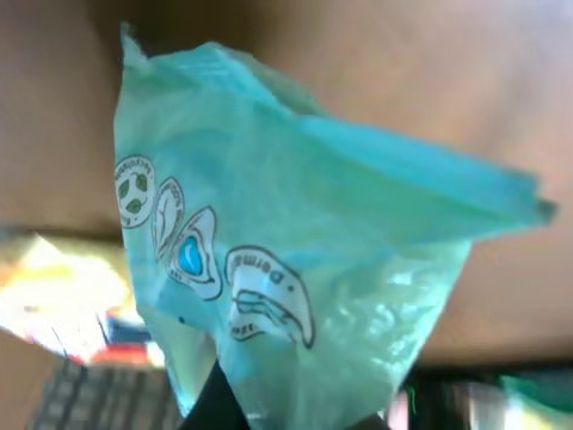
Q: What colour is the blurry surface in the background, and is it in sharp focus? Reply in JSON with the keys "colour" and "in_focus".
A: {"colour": "brown", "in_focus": false}
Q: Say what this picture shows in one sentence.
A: A crinkled teal plastic bag or packet with a row of small printed symbols is close to the camera, in front of a blurry brown background.
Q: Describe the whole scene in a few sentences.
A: A thin, shiny blue-green plastic packet fills the middle of the view, with dark gripper tips at its lower edge. Behind it is a blurred brown surface, with a bright yellowish and red item at the lower left beside something dark with a grid pattern. More colourful, out-of-focus items are at the lower right.
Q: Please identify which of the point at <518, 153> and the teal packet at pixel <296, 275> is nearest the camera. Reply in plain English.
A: In this photo, of the point at <518, 153> and the teal packet at pixel <296, 275>, the one closer to the camera is the teal packet at pixel <296, 275>.
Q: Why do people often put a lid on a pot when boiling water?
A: A lid keeps heat in, so the water boils faster.
